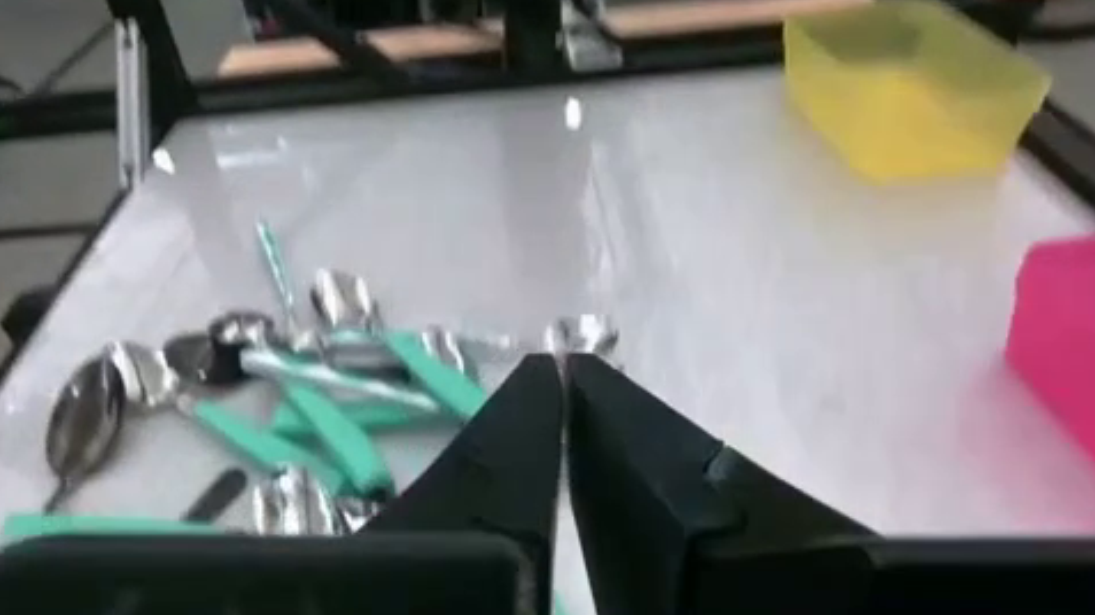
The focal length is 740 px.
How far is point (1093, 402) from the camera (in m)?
0.340
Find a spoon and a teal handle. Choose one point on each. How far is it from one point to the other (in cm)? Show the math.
Spoon: pixel (86, 421), depth ~ 40.5 cm
Teal handle: pixel (255, 441), depth ~ 39.6 cm
Difference in the image plane ~ 9.7 cm
Depth difference = 40.5 - 39.6 = 0.9 cm
Distance = sqrt(difference in the image plane**2 + depth difference**2) = sqrt(9.7**2 + 0.9**2) = 9.7 cm
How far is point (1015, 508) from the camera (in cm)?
33.7
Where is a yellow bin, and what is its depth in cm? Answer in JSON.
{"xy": [912, 127], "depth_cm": 50.9}
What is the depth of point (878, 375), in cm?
40.5
